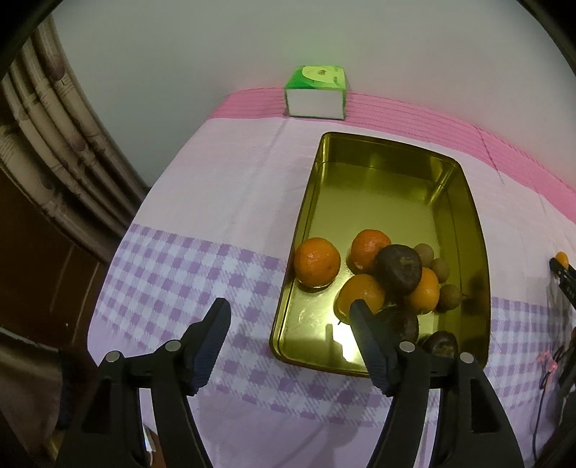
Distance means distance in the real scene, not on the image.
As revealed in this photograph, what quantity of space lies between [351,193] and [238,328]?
184 millimetres

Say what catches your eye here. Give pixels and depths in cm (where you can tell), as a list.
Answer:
- gold tin tray (313,202)
- green tissue box (316,92): 28.2 cm

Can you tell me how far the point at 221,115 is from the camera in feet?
1.20

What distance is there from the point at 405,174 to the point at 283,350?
0.814 feet

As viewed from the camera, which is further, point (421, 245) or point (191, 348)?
point (421, 245)

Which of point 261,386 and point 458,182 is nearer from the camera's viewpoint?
point 261,386

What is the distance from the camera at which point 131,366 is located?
0.198 feet

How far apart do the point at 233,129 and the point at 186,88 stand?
0.954 ft

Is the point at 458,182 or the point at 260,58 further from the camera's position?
the point at 260,58

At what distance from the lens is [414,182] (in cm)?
24.0

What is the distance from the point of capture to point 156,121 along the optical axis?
21.42 inches

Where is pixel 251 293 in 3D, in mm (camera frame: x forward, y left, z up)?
(196, 33, -45)

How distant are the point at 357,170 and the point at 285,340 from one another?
21.1 centimetres

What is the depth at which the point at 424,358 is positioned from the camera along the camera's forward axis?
0.205 ft

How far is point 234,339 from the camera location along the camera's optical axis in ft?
0.58

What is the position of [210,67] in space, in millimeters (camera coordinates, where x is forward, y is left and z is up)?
(367, 180, 410)

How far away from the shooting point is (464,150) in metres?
0.27

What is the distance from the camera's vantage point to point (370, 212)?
0.738 feet
